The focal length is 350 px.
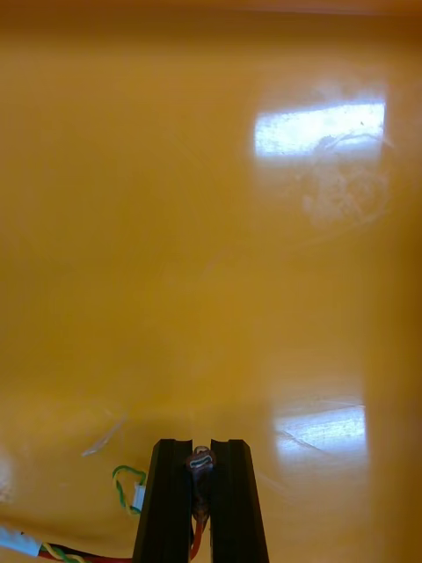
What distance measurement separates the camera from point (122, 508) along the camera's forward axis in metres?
0.128

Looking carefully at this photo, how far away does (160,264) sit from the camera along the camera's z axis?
112 millimetres

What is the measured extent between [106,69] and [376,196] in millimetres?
95

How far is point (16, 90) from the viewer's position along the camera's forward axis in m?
0.096

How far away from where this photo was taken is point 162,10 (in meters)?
0.097

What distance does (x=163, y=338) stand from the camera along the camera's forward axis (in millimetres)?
117

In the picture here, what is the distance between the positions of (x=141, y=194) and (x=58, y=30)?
0.160 ft

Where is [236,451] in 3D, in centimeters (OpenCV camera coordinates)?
(1.0, 4.9, 9.8)

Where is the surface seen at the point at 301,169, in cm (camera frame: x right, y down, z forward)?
(3.2, -3.7, 11.3)

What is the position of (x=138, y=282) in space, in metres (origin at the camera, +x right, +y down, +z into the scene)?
(-0.021, 0.001, 0.112)

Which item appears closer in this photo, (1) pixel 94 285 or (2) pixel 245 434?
(1) pixel 94 285

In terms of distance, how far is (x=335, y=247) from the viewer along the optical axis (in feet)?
0.396

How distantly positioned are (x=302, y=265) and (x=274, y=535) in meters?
0.113

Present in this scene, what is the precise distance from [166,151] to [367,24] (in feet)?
0.245

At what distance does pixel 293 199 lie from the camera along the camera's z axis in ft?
0.376

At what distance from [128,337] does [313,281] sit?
0.066 m

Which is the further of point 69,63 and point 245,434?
point 245,434

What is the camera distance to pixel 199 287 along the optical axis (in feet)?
0.379

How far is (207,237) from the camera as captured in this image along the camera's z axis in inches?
4.44

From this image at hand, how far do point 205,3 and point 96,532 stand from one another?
7.12 inches

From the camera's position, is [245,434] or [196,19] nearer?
[196,19]
